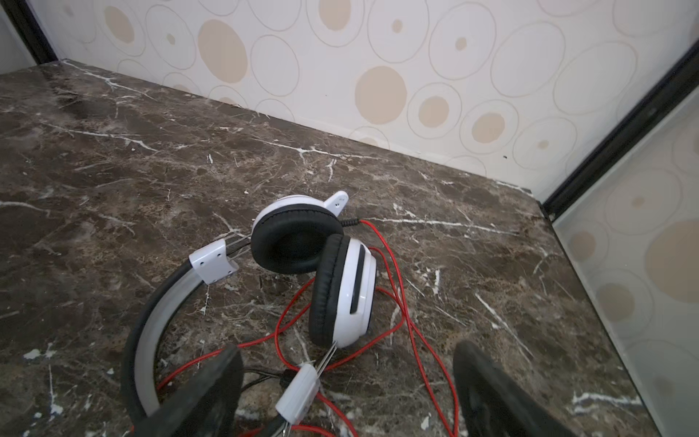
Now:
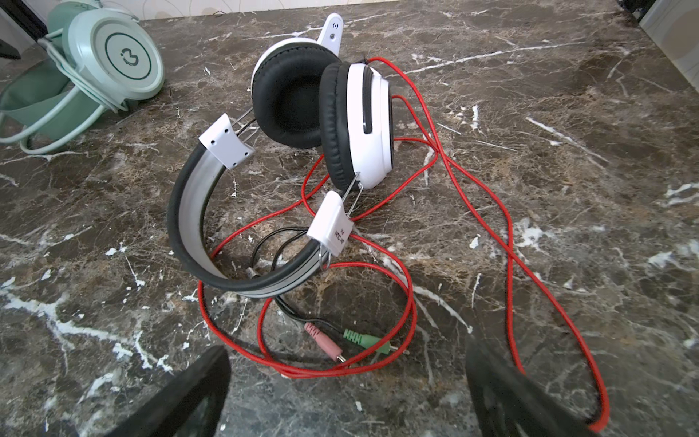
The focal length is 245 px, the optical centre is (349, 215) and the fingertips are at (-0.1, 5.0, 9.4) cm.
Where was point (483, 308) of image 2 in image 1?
out of view
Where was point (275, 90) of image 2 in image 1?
[278, 235]
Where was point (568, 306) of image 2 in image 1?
out of view
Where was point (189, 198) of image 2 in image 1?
[157, 315]
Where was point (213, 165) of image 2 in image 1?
[192, 281]
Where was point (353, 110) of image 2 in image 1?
[345, 292]
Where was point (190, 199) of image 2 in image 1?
[157, 316]
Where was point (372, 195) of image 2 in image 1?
[342, 348]
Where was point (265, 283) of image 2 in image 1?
out of view
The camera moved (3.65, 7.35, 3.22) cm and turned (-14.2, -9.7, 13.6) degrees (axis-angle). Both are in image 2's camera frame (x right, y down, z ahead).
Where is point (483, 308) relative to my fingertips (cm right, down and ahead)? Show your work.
Same point in image 1: out of view, so can't triangulate
Depth ≈ 18.7 cm
Right of the camera ≈ 10.3 cm
Down from the camera ≈ 6.7 cm
From the fingertips = (right, down, depth) − fingertips = (10.3, 6.7, 18.7) − (-0.1, 5.0, 9.4) = (10.4, 1.7, 9.3) cm
Is that point where the fingertips would close? no
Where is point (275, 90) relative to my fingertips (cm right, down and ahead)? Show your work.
Same point in image 1: (278, 235)
Lens distortion: small, but non-square pixels can throw off triangulation
Depth ≈ 21.8 cm
Right of the camera ≈ -6.6 cm
Down from the camera ≈ -10.4 cm
From the fingertips = (right, down, depth) − fingertips = (-6.6, -10.4, 21.8) − (-0.1, 5.0, 9.4) = (-6.5, -15.4, 12.4) cm
Is that point where the fingertips would close? no
